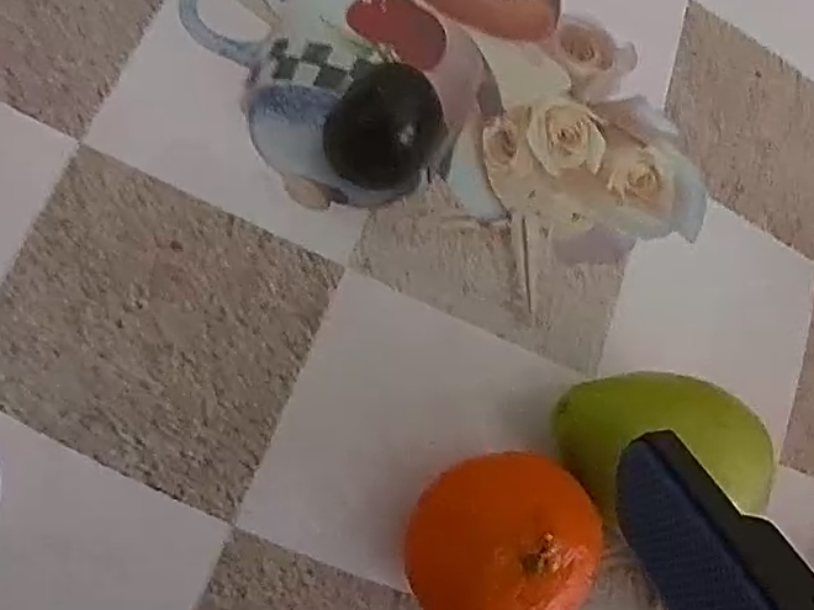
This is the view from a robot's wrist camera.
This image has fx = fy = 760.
- Hauling the dark fruit located at (387, 125) over to the green pear-like fruit located at (600, 413), which side of the dark fruit located at (387, 125) is the leading side, right or left?
- right
- Scanning this image right to left, as in Arabic, would you reach the green pear-like fruit located at (600, 413) before or after the centre?
- before
